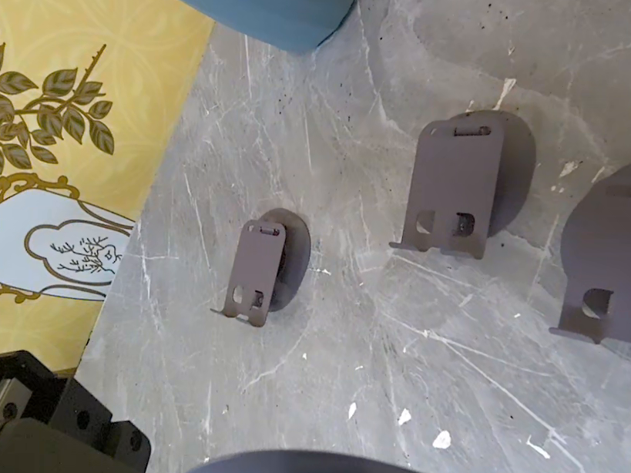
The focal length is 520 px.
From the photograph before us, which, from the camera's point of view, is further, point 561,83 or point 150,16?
point 150,16

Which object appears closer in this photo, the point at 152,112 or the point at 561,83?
the point at 561,83

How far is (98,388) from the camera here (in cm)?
59.1

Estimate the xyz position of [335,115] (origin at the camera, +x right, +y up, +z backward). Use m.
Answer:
(0.016, 0.091, -0.439)

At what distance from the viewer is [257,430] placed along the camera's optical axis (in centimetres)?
41.5

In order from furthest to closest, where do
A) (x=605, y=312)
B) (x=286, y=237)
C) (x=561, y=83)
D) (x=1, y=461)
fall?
(x=286, y=237) → (x=561, y=83) → (x=605, y=312) → (x=1, y=461)

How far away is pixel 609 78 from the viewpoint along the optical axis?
0.307m

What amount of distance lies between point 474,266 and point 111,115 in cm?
49.1

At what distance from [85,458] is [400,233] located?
0.272 m

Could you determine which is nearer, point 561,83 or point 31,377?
point 31,377

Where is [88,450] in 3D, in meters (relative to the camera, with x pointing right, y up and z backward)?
(-0.063, -0.056, -0.139)

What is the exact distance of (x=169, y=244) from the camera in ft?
1.834

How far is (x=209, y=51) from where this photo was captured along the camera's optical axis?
0.588 meters

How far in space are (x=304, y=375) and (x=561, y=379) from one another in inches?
7.25

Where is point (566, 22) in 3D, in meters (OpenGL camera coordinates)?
(0.152, 0.119, -0.331)

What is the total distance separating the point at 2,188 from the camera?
23.62 inches

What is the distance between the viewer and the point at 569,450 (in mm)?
272

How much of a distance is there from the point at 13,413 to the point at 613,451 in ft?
0.889

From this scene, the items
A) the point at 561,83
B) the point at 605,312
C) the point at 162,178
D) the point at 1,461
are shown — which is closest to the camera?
the point at 1,461

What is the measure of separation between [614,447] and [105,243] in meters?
0.613

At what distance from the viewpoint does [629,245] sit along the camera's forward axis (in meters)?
0.263

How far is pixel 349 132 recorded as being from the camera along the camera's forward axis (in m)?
0.426

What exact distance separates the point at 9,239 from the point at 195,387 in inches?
12.67
